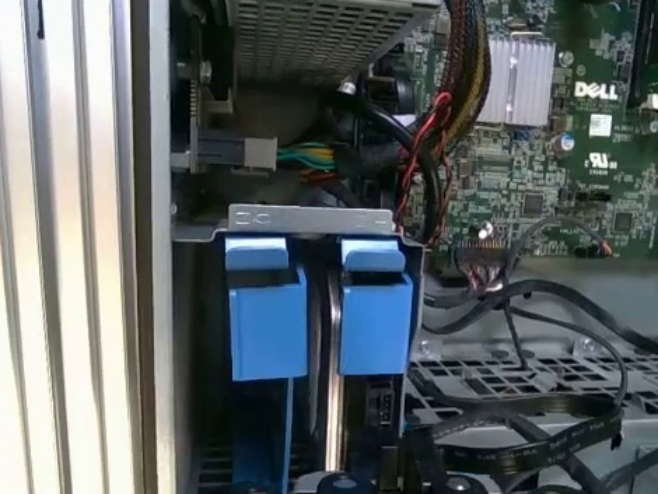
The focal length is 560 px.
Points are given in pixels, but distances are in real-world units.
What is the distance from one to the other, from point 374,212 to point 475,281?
164mm

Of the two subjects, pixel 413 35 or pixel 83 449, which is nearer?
pixel 413 35

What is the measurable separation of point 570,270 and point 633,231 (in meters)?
0.042

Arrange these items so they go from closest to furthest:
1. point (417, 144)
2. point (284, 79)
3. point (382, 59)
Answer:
1. point (417, 144)
2. point (284, 79)
3. point (382, 59)

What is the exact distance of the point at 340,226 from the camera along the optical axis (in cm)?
15.0

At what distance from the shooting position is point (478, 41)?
216 mm

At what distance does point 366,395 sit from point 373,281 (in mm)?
35

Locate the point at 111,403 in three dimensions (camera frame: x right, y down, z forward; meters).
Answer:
(-0.119, 0.086, 0.300)

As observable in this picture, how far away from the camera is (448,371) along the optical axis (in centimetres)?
28.8

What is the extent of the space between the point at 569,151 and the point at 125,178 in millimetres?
237

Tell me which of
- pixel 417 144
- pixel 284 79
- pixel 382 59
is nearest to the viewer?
pixel 417 144

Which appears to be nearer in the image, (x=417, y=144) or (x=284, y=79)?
(x=417, y=144)

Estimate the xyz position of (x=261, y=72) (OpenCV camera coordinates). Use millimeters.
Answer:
(-28, -73, 238)

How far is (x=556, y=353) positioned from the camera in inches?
13.11

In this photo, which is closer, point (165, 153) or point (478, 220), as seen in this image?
point (165, 153)

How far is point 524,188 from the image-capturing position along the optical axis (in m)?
0.302

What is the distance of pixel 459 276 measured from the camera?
30.3 cm

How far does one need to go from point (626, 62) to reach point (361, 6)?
227mm

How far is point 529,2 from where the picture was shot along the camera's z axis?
28.7 centimetres

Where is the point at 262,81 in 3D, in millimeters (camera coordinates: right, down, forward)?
(-30, -76, 260)

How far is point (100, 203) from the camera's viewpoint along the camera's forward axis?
288mm

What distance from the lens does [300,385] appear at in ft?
0.638
